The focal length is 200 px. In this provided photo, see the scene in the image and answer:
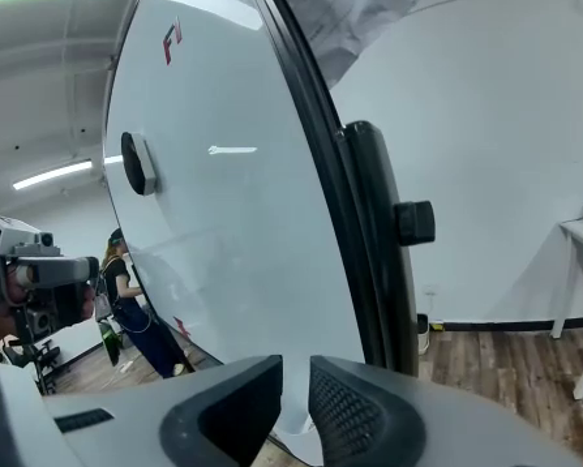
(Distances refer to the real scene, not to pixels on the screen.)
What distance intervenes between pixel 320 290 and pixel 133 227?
0.724 metres

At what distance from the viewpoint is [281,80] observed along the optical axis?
0.125 m

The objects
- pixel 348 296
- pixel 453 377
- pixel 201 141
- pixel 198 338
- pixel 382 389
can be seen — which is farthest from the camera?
pixel 453 377

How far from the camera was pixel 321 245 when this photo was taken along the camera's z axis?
142 millimetres

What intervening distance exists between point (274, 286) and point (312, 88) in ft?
0.540

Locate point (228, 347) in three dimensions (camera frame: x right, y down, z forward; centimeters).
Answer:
(-12.3, 21.8, 33.0)

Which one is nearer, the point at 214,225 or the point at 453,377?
the point at 214,225

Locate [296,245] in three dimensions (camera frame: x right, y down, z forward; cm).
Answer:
(0.4, 1.0, 15.7)

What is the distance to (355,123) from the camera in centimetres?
9.1

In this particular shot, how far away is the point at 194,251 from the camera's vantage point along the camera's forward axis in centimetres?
28.3

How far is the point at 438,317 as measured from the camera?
3.486ft

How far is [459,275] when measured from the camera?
0.957 m

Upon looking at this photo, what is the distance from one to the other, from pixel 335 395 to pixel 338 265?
0.085 m

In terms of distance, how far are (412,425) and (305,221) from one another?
0.425ft

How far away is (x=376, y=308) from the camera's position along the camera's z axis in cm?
11.5

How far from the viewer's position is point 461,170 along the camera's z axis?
0.875 m

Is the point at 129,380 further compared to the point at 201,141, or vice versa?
the point at 129,380

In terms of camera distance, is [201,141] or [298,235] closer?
[298,235]

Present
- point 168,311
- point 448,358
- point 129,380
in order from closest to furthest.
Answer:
point 168,311 < point 448,358 < point 129,380

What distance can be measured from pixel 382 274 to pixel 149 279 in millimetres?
870

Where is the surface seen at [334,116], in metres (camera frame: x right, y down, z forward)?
(0.025, -0.071, 0.111)

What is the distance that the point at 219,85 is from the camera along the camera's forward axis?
0.162 metres

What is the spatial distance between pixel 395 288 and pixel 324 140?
3.78 inches
